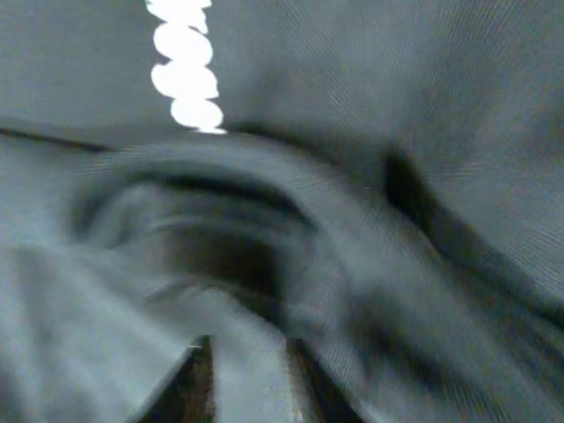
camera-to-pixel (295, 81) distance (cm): 10.7
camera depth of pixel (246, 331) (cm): 14.6
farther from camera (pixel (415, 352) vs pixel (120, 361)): pixel (120, 361)
